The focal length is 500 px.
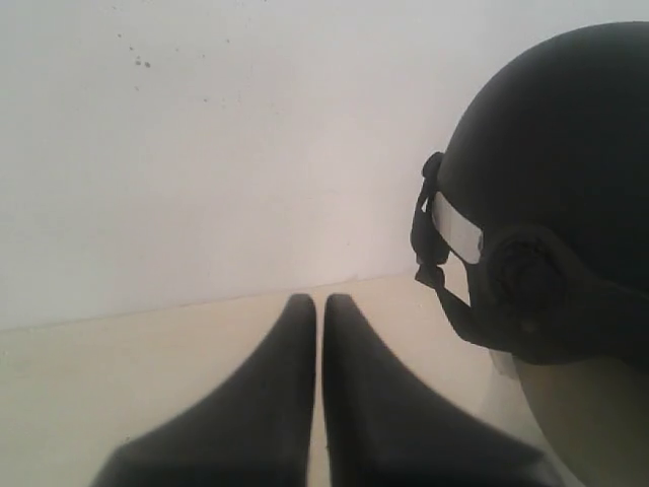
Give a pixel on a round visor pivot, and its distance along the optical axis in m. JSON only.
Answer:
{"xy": [522, 274], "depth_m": 0.189}

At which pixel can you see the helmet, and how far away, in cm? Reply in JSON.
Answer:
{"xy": [548, 183], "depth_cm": 18.2}

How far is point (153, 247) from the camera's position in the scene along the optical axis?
64.7 centimetres

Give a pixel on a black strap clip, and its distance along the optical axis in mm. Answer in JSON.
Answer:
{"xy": [431, 237], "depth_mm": 252}

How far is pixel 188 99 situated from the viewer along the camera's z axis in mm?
573

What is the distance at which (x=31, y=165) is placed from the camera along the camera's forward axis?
1.815 feet

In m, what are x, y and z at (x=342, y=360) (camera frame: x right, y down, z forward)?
(0.003, 0.024, 0.086)

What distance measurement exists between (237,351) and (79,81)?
13.89 inches

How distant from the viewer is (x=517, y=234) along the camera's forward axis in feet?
0.618

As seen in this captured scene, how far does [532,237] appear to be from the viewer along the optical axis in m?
0.184

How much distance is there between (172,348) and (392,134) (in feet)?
1.310

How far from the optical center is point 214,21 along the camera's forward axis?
1.779 ft

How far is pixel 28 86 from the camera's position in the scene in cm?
51.4

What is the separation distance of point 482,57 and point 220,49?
34.5 centimetres

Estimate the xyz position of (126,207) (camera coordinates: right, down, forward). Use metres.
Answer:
(-0.239, -0.017, 0.610)

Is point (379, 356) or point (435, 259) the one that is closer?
point (379, 356)

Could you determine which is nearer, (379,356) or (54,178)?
(379,356)

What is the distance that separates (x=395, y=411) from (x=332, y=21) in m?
0.577

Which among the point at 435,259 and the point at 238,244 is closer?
the point at 435,259

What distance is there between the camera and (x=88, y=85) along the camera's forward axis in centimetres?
53.3
